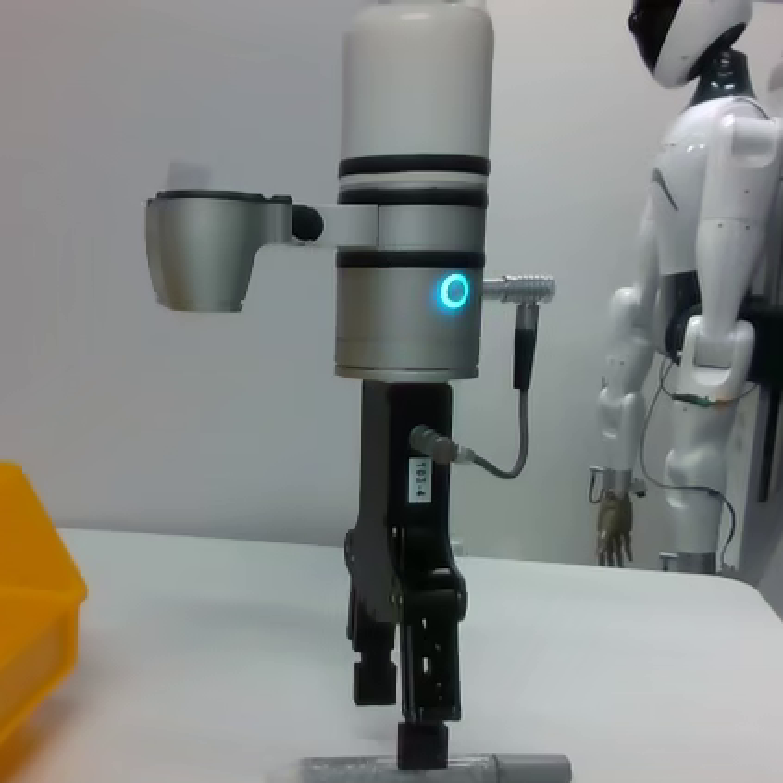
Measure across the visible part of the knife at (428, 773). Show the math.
True span: about 12.5 cm
Edges: (278, 776), (570, 771)
Apparent span = sqrt((570 - 278)^2 + (776 - 771)^2) = 292 px
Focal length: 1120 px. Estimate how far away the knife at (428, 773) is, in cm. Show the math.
Depth = focal length * true span / apparent span = 1120 * 12.5 / 292 = 47.9 cm
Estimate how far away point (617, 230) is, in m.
2.450
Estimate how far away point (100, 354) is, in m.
0.840
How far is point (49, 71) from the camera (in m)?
0.802
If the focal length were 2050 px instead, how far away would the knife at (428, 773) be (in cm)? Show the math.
Depth = focal length * true span / apparent span = 2050 * 12.5 / 292 = 87.8 cm
